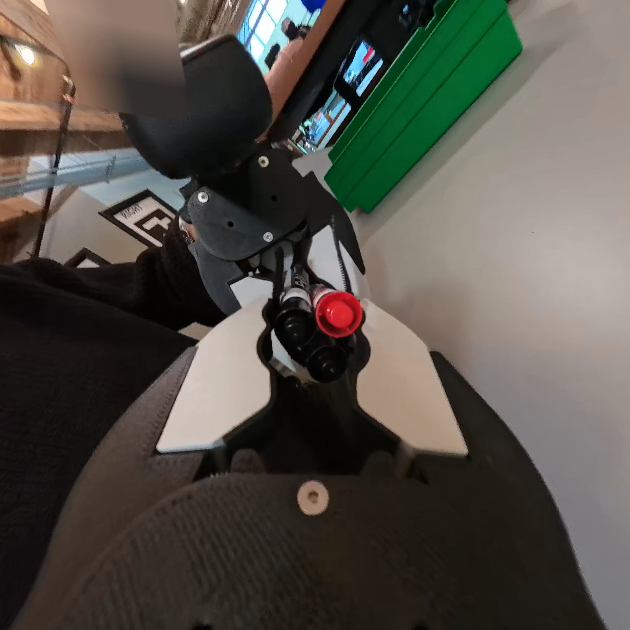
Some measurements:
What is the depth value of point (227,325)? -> 4.1 inches
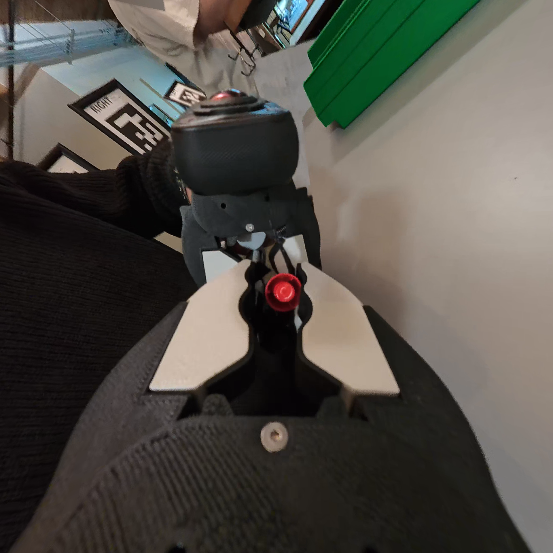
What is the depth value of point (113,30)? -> 149.4 inches
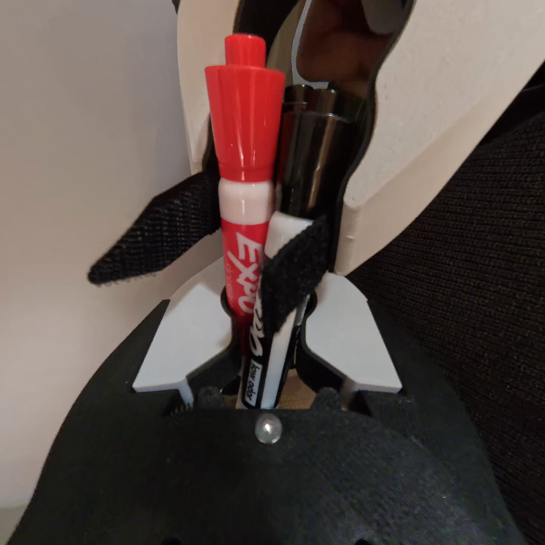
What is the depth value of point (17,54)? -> 4.1 inches
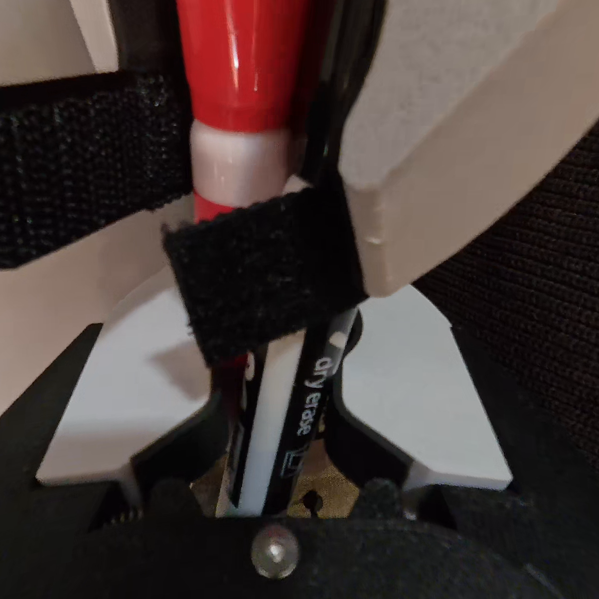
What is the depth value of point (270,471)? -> 3.6 inches
